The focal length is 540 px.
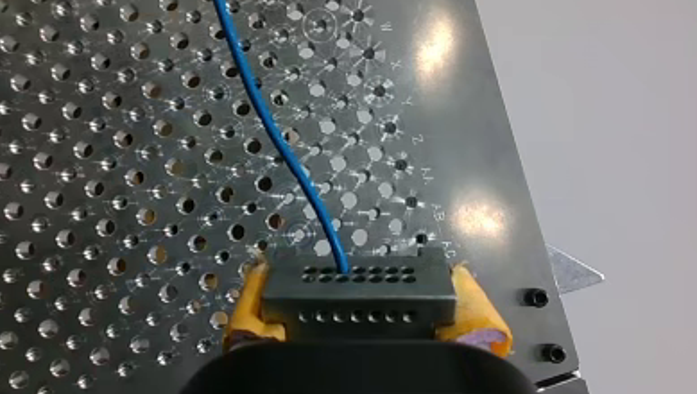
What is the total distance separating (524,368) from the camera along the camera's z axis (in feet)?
0.911

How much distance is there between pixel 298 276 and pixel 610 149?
0.245 m

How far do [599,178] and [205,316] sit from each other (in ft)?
0.737

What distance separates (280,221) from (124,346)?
0.321 ft

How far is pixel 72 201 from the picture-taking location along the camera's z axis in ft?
0.878

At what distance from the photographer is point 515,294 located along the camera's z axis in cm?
28.0

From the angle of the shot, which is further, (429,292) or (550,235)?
(550,235)

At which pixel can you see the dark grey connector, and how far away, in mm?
[359,285], 115 mm

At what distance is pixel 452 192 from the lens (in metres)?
0.280

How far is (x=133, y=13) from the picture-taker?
27.5 cm

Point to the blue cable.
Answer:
(273, 137)

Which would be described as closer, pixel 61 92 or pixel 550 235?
pixel 61 92

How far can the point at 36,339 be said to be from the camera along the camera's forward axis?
0.263 meters

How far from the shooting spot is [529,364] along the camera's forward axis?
278mm

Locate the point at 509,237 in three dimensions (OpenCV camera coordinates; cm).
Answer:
(8.4, 2.1, 28.1)

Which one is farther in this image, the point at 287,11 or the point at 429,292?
the point at 287,11

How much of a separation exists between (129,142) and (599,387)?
28.6cm

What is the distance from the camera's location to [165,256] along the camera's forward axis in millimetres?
270

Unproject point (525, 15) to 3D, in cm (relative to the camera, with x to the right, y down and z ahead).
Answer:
(9.7, -9.9, 29.9)
